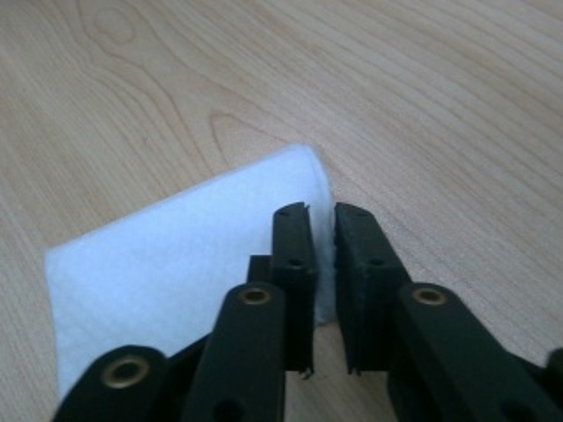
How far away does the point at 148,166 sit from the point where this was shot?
0.136 m or so.

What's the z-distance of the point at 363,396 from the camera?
Roughly 0.103 m from the viewpoint.

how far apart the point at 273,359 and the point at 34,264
Just about 0.113 m.

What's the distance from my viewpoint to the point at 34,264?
About 0.131 m.

